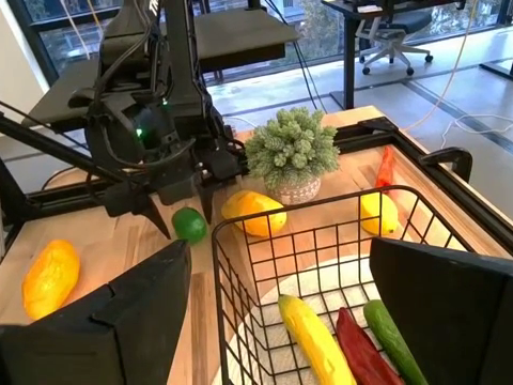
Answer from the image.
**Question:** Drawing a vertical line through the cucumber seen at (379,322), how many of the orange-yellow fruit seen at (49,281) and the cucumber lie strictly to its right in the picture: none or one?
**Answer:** none

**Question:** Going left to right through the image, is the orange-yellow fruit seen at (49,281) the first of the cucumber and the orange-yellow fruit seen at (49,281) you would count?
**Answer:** yes

